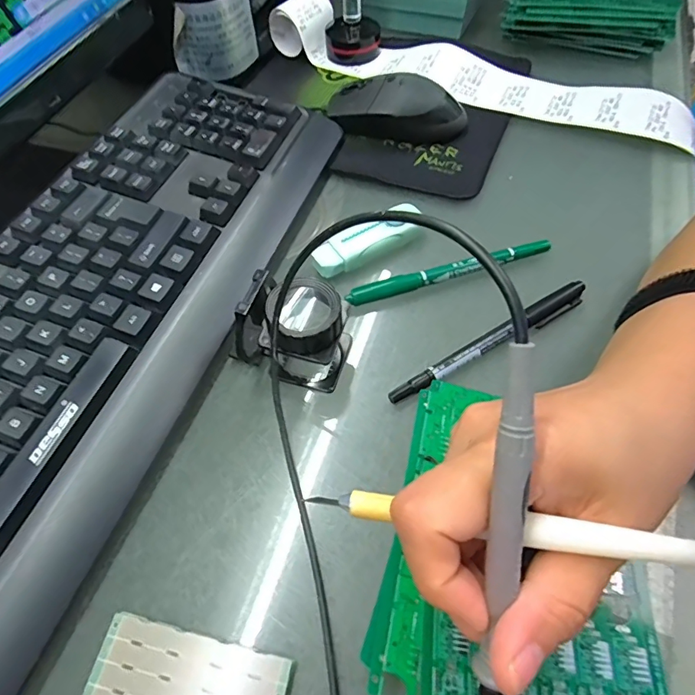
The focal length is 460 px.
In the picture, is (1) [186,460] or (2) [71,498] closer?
(2) [71,498]

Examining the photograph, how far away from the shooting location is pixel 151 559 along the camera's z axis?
0.220m

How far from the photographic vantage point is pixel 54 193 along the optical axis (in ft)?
0.982

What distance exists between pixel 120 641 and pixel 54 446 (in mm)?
93

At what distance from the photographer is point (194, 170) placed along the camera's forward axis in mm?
321

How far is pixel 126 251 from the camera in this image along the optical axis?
27.9 centimetres

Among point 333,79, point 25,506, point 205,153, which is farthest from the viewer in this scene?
point 333,79

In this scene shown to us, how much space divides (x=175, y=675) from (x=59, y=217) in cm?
26.5

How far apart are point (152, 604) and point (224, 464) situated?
0.069 meters

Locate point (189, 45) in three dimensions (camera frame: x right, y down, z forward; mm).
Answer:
(-137, -261, 391)

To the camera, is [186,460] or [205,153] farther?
[205,153]

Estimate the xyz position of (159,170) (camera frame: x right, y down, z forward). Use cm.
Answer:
(-13.1, -12.4, 31.7)

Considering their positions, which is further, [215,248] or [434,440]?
[215,248]

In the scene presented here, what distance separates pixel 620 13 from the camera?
0.417m

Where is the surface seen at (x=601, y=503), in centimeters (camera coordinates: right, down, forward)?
(7.9, 4.9, 14.4)

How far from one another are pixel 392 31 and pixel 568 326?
0.381 metres

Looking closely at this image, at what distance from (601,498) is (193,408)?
7.95 inches

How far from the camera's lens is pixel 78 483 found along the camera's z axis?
0.216m

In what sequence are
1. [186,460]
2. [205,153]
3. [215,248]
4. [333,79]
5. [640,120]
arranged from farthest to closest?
[333,79]
[640,120]
[205,153]
[215,248]
[186,460]

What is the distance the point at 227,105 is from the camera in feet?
1.179

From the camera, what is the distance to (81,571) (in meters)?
0.210

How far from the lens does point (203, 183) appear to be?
0.312 metres

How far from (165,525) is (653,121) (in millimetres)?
449
